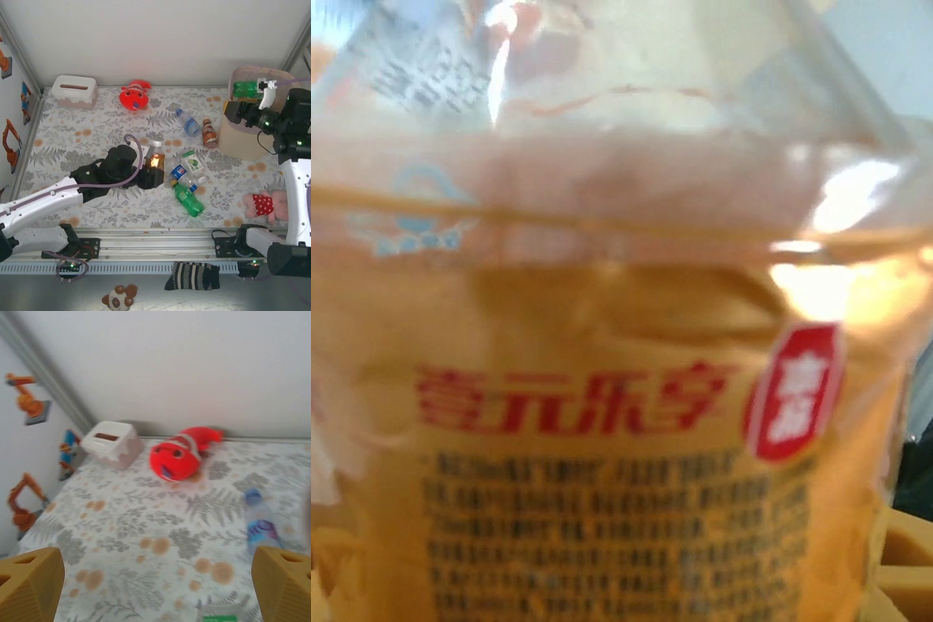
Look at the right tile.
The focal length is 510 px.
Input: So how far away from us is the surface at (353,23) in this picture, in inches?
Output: Approx. 12.4 inches
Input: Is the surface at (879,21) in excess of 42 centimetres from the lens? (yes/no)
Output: Yes
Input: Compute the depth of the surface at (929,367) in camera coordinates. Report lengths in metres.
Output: Approx. 0.600 metres
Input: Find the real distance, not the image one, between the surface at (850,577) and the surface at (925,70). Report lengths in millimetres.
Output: Approx. 711 millimetres
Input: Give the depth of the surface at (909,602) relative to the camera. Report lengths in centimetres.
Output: Approx. 6.1 centimetres
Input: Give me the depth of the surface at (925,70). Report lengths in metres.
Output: Approx. 0.613 metres
